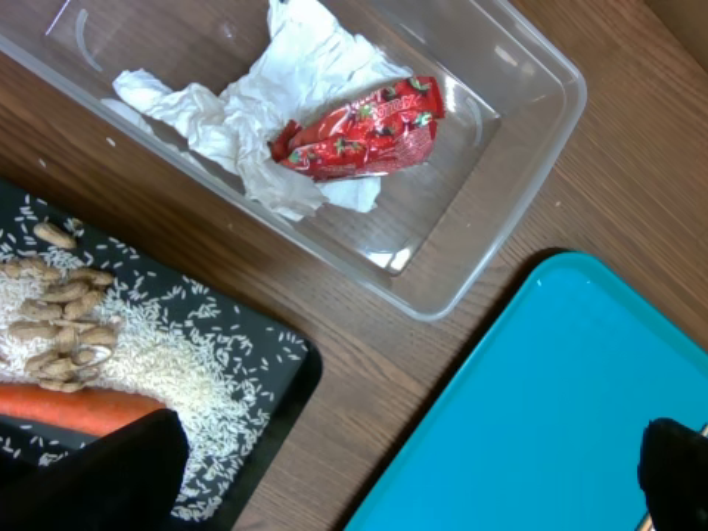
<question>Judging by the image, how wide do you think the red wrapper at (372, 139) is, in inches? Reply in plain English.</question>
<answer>Measured across, the red wrapper at (372, 139) comes to 1.9in.</answer>
